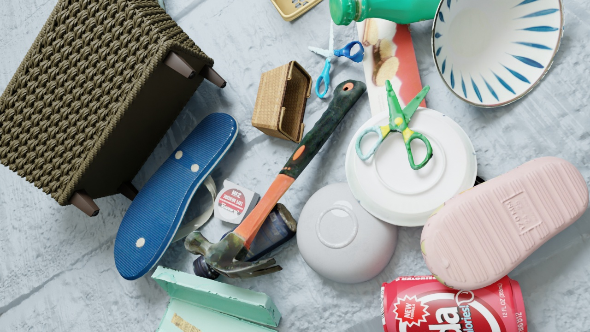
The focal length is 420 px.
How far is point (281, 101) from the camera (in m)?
0.62
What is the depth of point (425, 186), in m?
0.51
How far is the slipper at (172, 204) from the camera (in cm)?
67.2
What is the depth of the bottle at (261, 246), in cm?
60.1
